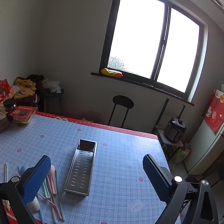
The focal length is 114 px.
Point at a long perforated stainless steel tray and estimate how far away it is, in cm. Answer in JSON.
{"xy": [80, 169], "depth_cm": 46.5}
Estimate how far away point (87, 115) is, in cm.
150.2
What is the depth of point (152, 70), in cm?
125.3
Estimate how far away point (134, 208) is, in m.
0.335
